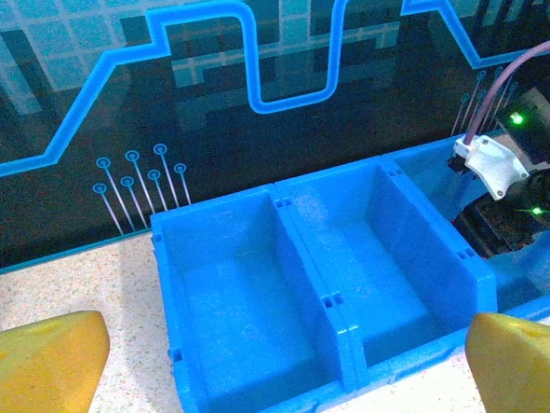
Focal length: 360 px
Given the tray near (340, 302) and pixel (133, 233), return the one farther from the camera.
Pixel (133, 233)
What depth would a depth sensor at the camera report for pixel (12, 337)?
Roughly 8 centimeters
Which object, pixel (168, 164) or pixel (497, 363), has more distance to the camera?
Pixel (168, 164)
